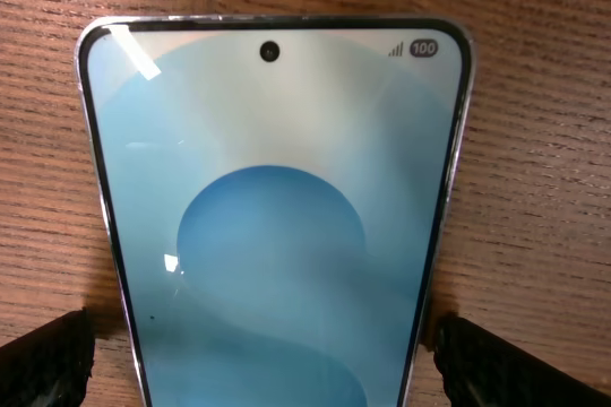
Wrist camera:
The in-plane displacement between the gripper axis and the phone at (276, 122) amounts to 0.2cm right and 5.5cm up.
